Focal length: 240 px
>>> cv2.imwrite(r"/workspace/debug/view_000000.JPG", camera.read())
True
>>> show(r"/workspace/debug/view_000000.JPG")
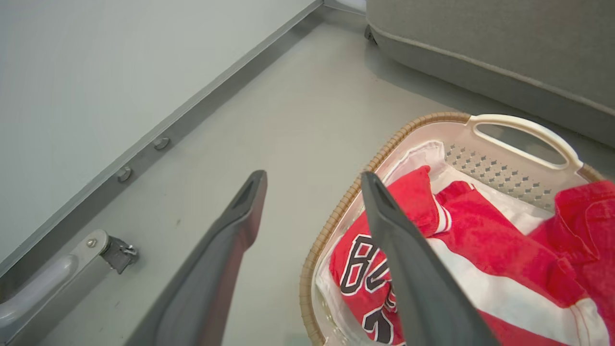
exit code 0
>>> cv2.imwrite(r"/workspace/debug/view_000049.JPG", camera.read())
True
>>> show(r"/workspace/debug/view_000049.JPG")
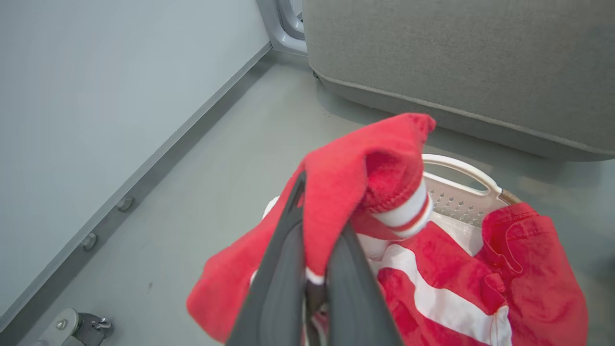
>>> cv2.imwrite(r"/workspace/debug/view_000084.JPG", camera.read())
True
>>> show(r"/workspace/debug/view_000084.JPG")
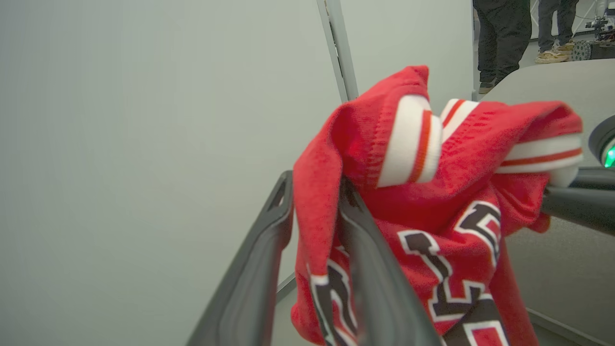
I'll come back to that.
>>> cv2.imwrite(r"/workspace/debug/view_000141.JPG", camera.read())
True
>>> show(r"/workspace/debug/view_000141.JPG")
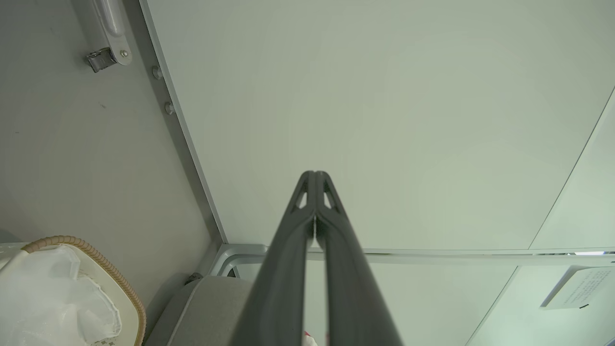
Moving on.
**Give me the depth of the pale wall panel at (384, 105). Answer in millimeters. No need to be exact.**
548

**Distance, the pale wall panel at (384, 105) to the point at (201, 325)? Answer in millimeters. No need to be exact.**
663

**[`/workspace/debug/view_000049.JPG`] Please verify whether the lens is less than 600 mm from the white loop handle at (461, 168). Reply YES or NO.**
YES

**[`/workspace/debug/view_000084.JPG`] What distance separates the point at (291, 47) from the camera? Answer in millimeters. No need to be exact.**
558

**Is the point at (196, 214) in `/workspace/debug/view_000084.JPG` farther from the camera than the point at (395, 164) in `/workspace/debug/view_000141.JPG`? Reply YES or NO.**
NO

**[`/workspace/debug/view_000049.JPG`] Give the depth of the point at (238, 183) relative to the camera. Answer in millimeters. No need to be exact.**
477

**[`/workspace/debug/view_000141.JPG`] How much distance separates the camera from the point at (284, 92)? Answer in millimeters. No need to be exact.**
556

